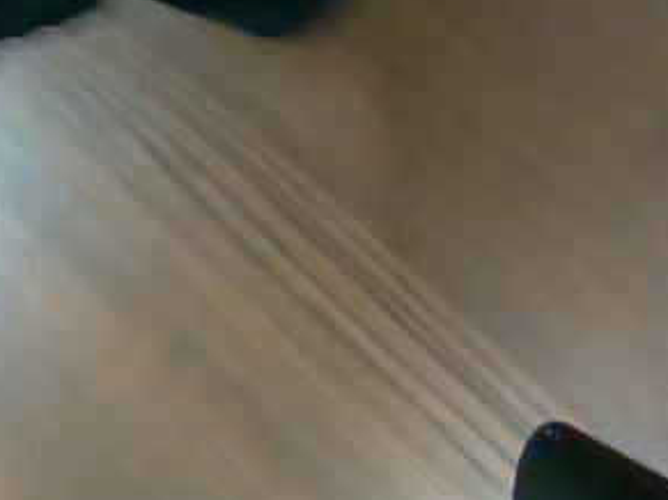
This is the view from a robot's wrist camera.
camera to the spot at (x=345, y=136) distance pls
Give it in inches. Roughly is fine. Approximately 11 inches
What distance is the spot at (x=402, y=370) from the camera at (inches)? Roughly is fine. Approximately 11 inches
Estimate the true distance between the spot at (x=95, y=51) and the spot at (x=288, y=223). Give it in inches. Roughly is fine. Approximately 4 inches
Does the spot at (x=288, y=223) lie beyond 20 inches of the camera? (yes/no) No
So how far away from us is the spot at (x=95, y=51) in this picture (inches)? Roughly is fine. Approximately 12 inches
